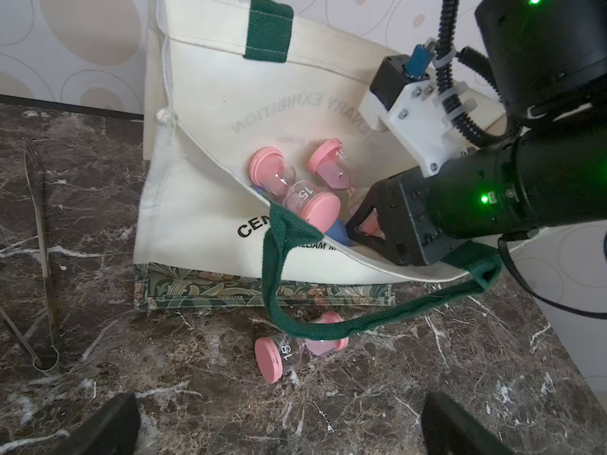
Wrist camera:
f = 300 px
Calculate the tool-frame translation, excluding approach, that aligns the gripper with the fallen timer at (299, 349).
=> 0.9 inches right; 5.9 inches down
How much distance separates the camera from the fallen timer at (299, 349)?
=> 12.3 inches
